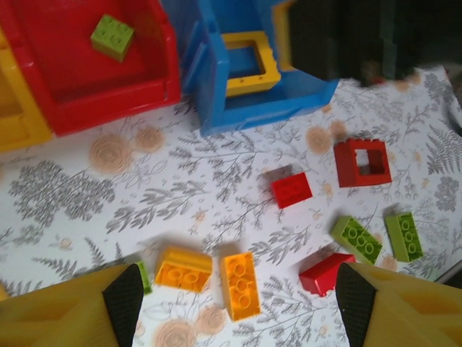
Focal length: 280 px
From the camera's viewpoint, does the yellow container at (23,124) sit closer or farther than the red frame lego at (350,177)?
closer
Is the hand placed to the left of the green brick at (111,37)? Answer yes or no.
no
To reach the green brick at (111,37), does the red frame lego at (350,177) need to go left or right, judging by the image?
left
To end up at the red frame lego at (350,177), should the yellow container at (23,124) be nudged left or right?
right
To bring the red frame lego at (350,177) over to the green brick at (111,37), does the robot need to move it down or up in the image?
up
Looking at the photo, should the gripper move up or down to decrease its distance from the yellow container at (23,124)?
up
